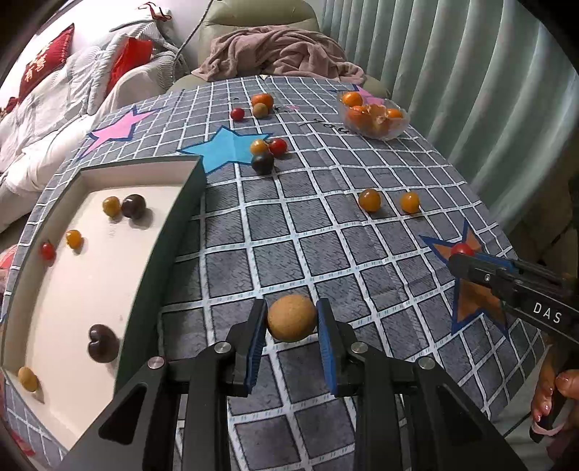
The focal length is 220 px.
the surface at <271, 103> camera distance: 32.5cm.
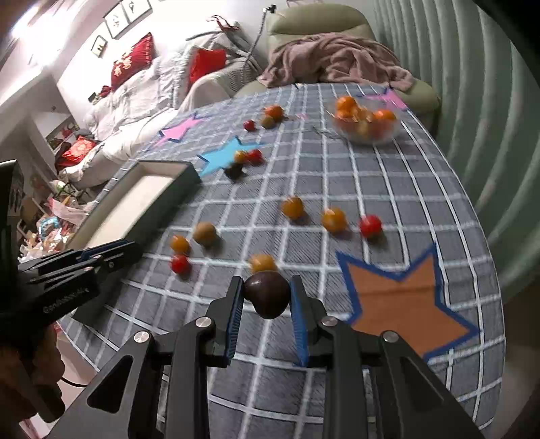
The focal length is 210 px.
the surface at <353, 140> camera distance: 27.3cm.
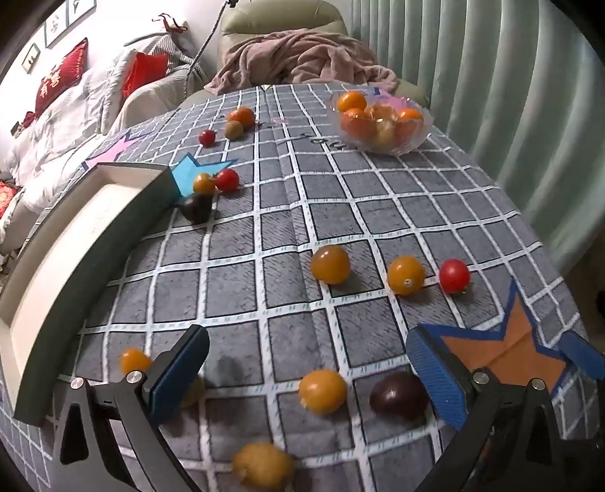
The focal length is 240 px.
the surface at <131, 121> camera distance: 65.7cm.
